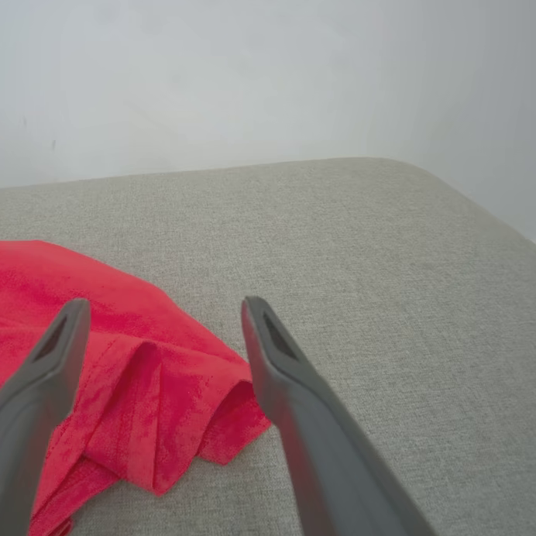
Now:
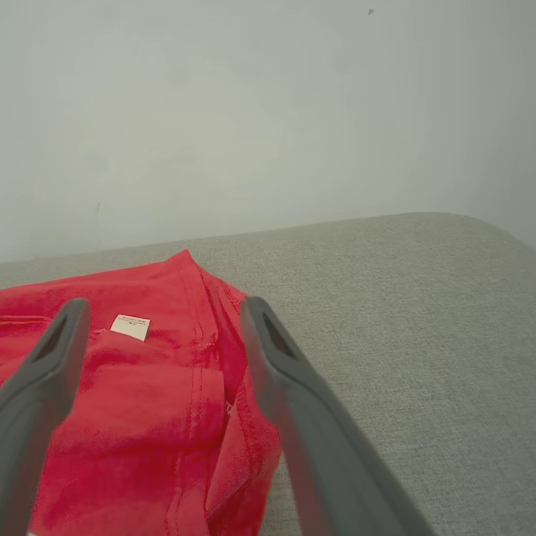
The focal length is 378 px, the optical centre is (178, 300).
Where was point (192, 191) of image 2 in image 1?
[148, 129]
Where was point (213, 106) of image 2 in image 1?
[169, 39]
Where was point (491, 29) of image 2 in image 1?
out of view
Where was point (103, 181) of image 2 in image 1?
[57, 114]
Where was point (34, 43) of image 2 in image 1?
out of view
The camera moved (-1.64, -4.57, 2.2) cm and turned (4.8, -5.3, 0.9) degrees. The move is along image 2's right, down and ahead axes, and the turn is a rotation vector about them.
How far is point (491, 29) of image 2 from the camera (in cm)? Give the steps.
In image 1: out of view, so can't triangulate
Depth ≈ 44.0 cm
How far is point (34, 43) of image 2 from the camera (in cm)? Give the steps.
In image 1: out of view, so can't triangulate
Depth ≈ 46.2 cm
